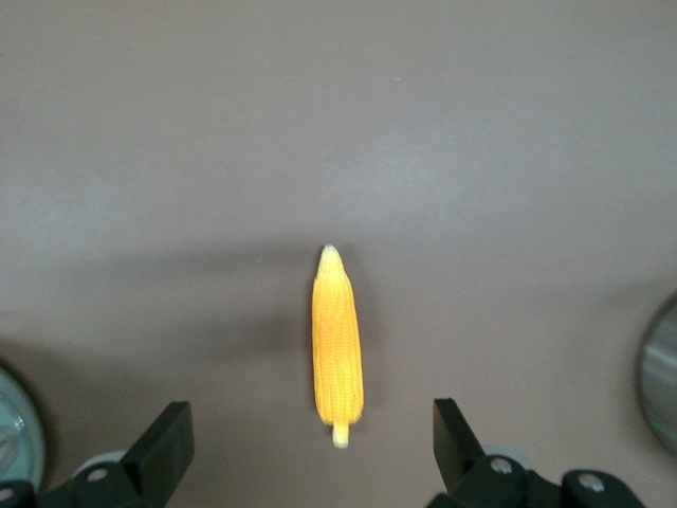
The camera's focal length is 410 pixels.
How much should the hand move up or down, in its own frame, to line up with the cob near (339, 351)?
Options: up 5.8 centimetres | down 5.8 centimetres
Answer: down 5.8 centimetres
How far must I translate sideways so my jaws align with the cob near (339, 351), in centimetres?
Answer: right 1.1 centimetres
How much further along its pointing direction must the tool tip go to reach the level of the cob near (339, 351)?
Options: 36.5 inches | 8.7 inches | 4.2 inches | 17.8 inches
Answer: 8.7 inches
